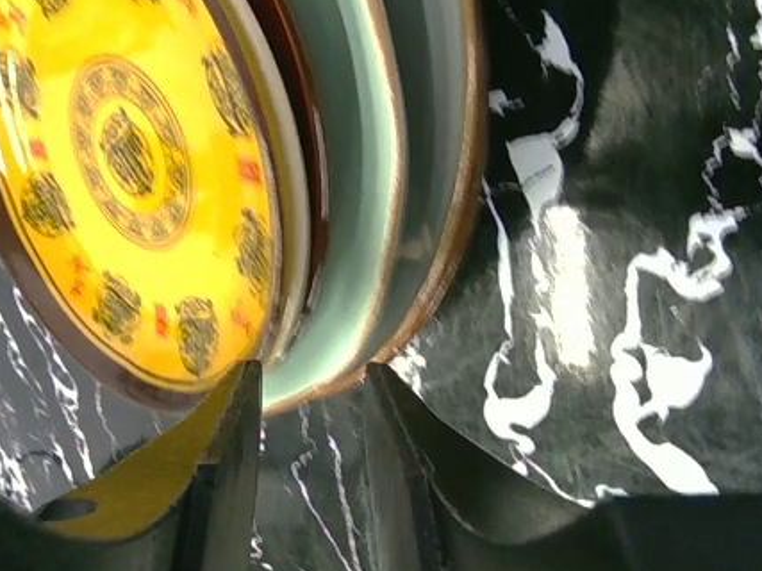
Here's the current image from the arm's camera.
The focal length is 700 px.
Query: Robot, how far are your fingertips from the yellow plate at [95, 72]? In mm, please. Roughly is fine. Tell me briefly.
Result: It measures 107 millimetres.
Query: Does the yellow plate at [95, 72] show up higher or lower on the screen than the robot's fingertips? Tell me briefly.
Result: In the camera image, the yellow plate at [95, 72] appears higher than the robot's fingertips.
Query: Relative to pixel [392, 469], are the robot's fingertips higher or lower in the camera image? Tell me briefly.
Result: The robot's fingertips are higher in the camera image.
